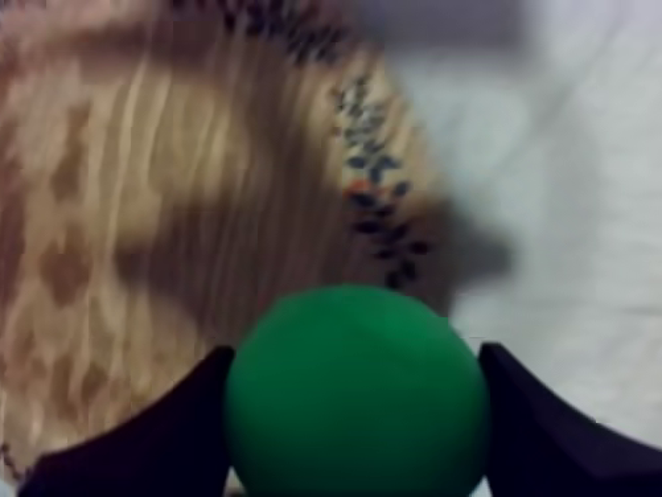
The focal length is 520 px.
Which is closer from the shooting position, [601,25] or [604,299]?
[601,25]

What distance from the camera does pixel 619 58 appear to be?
17.8cm

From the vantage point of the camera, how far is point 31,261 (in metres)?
0.209

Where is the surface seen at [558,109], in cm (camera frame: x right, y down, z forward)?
(9.0, -5.6, 18.5)

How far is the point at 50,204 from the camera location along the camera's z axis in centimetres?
20.2

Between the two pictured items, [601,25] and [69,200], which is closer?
[601,25]

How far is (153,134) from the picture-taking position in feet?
0.626

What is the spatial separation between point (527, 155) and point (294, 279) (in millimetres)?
105

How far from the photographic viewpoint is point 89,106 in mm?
189

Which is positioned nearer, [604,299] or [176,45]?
[176,45]

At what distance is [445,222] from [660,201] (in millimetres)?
100

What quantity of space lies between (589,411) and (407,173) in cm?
15.1

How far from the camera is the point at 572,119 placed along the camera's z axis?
186 mm

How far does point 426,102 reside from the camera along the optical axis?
0.187 m

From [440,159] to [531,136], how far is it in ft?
0.126

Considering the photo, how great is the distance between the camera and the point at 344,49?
172 millimetres

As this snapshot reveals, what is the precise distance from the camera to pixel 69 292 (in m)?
0.212

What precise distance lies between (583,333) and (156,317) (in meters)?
0.189

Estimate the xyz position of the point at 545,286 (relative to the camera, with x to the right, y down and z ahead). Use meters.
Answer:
(0.090, 0.016, 0.204)

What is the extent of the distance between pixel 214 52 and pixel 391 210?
0.089m

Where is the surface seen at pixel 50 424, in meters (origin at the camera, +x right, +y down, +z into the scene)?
(-0.149, 0.092, 0.231)
